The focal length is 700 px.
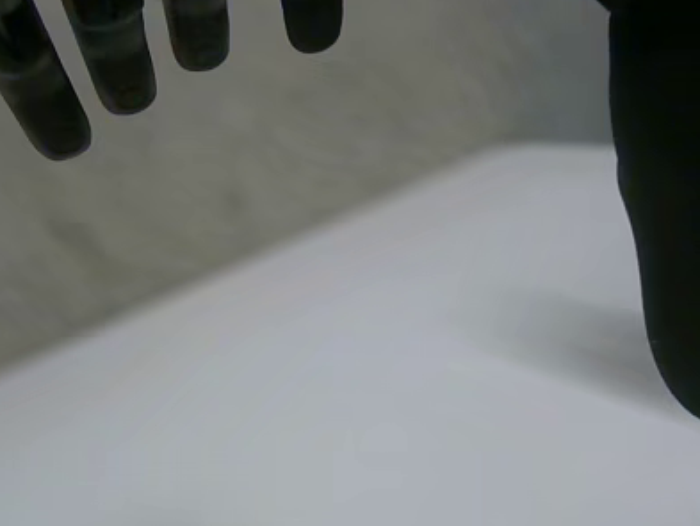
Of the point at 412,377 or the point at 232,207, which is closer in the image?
the point at 412,377

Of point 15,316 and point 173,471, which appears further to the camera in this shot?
point 15,316

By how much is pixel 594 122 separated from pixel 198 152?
69.8 centimetres

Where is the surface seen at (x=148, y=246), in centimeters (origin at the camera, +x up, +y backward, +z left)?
(1.7, -75.1, 21.7)

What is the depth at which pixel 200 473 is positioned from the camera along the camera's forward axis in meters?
0.46

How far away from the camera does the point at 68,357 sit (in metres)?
0.68

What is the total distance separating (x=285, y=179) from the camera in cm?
84.0

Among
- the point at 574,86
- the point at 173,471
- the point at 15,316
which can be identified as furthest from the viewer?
the point at 574,86

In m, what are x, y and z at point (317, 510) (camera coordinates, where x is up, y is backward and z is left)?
(-0.144, -0.395, 0.019)

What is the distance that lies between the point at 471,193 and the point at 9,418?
562 mm

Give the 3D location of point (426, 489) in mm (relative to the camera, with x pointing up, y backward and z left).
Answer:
(-128, -389, -43)

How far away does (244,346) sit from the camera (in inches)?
24.23

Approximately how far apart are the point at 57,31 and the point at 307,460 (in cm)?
48.1

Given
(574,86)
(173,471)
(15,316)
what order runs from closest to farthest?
1. (173,471)
2. (15,316)
3. (574,86)

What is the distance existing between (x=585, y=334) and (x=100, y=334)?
47.7 cm

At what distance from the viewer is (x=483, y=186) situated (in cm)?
87.9

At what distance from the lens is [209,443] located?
19.22 inches

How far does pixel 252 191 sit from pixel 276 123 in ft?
0.27

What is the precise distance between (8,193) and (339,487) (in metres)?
0.45

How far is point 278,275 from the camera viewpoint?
29.71 inches

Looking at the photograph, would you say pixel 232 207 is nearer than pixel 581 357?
No

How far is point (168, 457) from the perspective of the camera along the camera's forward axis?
0.48 meters

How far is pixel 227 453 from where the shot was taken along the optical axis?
1.548 feet
